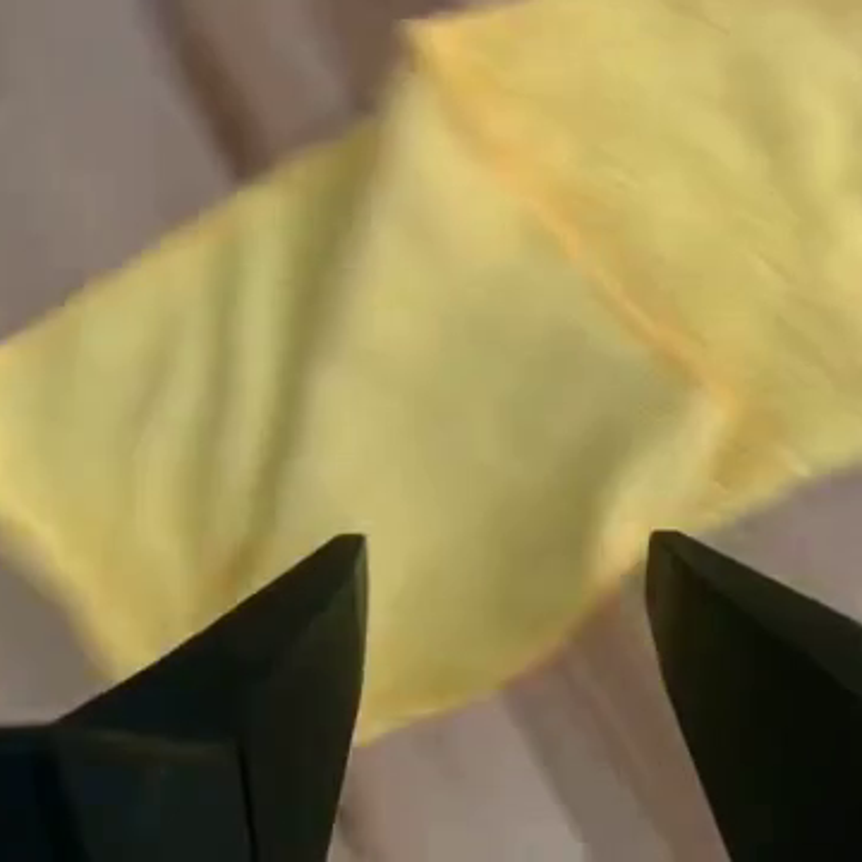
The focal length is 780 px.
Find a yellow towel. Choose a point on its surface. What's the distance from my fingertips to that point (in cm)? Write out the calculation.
Where the fingertips would meet: at (516, 566), depth ~ 10.9 cm
Yellow towel: at (671, 262), depth ~ 21.0 cm
Ahead = object depth - fingertip depth = 21.0 - 10.9 = 10.1 cm
Right of the fingertips ~ 5.2 cm
Down from the fingertips ~ -6.5 cm
Distance = sqrt(ahead**2 + right**2 + down**2) = sqrt(10.1**2 + 5.2**2 + (-6.5)**2) = 13.1 cm
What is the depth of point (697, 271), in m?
0.21
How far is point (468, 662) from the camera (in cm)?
20.1
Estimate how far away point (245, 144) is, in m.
0.23
